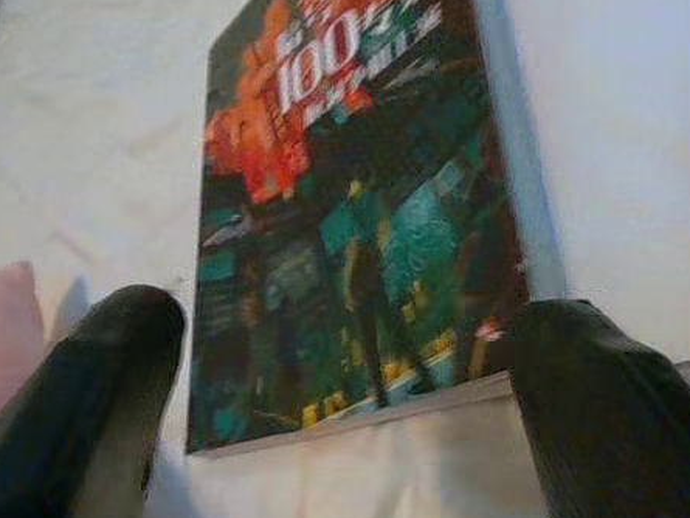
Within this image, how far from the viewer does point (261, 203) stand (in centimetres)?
23.5

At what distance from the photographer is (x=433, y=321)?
16.0cm

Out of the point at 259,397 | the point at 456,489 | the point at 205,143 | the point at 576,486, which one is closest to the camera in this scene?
the point at 576,486

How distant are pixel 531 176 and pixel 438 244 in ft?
0.093

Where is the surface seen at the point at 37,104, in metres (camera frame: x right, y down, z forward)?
(-0.297, -0.149, 0.584)

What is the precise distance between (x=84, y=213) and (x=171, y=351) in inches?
13.49

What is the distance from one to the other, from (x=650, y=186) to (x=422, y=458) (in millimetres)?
83

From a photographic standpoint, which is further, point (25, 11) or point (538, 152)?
point (25, 11)

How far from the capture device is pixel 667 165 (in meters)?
0.139

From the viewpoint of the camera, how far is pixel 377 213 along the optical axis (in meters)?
0.186

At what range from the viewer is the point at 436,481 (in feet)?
0.509

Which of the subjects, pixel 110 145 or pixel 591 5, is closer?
pixel 591 5

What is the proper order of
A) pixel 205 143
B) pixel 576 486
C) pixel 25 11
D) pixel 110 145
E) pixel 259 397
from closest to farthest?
pixel 576 486
pixel 259 397
pixel 205 143
pixel 110 145
pixel 25 11

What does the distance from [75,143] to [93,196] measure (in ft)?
0.295

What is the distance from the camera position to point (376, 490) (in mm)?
165

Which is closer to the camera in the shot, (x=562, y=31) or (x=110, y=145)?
(x=562, y=31)

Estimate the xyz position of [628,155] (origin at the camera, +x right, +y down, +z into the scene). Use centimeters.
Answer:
(6.3, -2.3, 14.4)

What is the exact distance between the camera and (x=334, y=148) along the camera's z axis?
0.689 ft

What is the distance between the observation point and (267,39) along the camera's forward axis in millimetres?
264

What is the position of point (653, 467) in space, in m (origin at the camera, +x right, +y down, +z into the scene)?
(0.032, 0.022, 0.067)

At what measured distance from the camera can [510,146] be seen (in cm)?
15.9

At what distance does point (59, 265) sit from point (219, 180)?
207 millimetres
